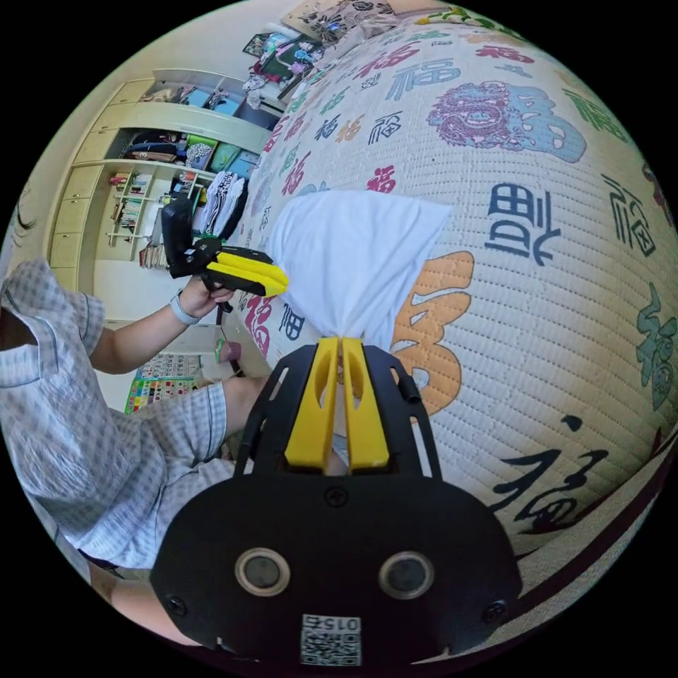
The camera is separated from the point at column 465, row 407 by 125 mm.
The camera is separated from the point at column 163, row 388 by 1232 mm.
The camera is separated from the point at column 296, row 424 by 69 mm.
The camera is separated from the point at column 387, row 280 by 160 mm.
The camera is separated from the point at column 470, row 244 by 120 mm.
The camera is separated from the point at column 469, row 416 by 122 mm.
